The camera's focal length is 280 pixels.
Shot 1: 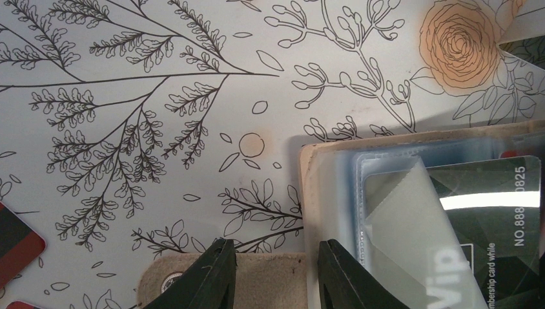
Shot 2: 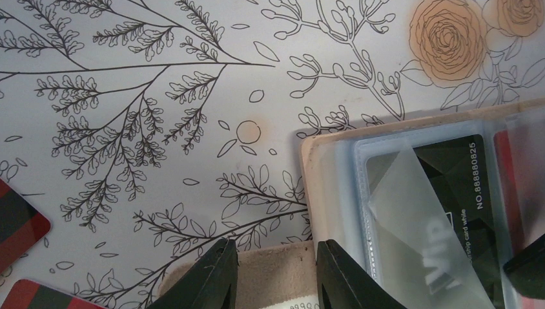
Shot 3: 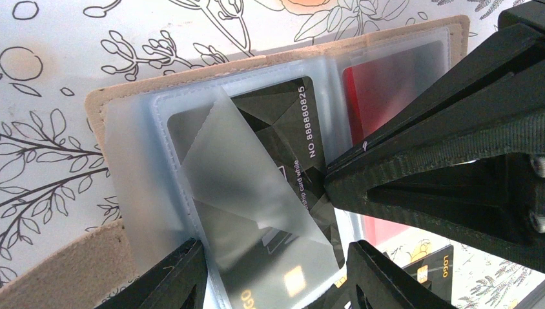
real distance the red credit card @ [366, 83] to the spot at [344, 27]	2.4 centimetres
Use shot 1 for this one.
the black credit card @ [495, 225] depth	10.2 centimetres
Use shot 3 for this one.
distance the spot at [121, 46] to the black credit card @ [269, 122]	5.1 centimetres
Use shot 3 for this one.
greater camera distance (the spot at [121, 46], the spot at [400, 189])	The spot at [400, 189]
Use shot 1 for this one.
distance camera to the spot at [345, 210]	10.1 centimetres
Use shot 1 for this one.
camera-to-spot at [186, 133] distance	9.6 centimetres
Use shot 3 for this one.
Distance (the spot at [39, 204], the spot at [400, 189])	12.2 centimetres
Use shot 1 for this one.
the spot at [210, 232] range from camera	9.8 centimetres
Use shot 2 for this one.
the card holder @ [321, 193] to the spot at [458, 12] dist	10.0 centimetres
